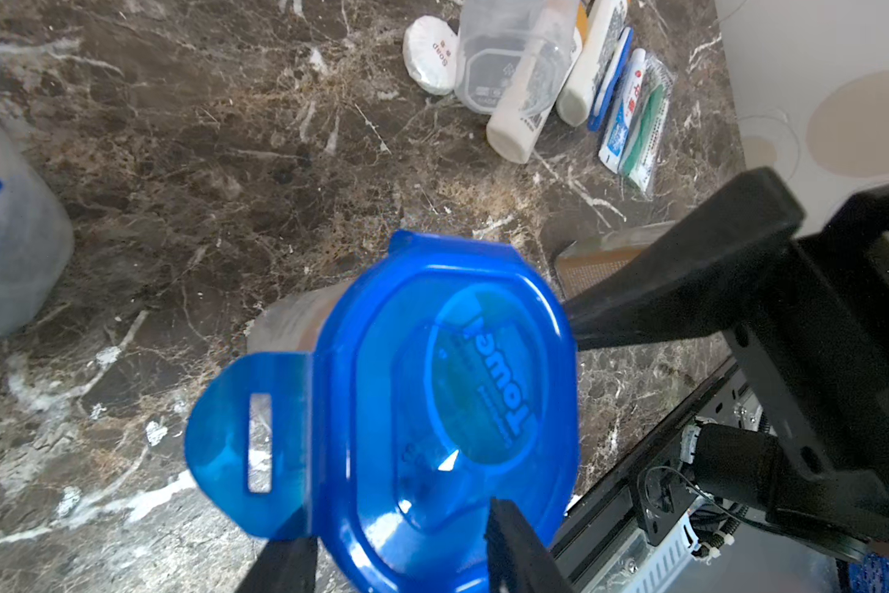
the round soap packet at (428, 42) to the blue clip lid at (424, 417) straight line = 24.9 centimeters
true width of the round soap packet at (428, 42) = 3.5 centimeters
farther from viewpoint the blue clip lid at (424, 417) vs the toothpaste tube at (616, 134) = the toothpaste tube
